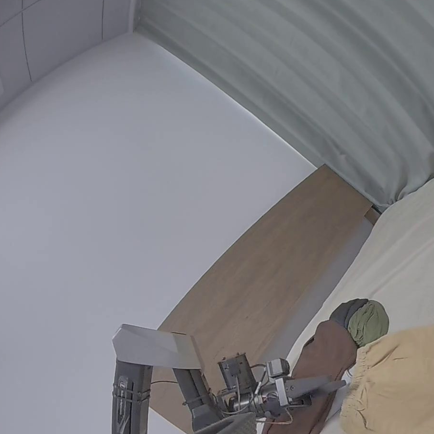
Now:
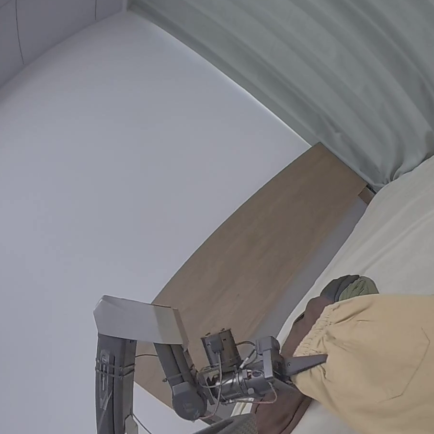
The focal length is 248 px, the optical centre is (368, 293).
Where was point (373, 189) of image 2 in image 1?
[379, 210]
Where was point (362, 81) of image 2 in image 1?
[365, 104]
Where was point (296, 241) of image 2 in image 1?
[304, 263]
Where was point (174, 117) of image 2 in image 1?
[182, 140]
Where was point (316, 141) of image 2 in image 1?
[321, 163]
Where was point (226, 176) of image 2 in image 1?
[234, 199]
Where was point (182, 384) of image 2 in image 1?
[201, 407]
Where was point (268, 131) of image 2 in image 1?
[274, 154]
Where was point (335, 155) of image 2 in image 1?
[340, 177]
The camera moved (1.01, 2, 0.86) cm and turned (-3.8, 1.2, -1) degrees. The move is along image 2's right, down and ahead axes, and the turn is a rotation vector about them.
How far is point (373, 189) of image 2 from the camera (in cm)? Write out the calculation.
Same point in image 1: (379, 210)
Lens distortion: small
Without the rotation = (379, 210) rotated by (3.8, -1.2, 1) degrees = (376, 192)
Shift in x = 376 - 373 = 3 px, too small to triangulate
Depth ≈ 145.0 cm
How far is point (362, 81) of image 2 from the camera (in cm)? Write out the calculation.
Same point in image 1: (365, 104)
Lens distortion: too large to triangulate
Depth ≈ 96.2 cm
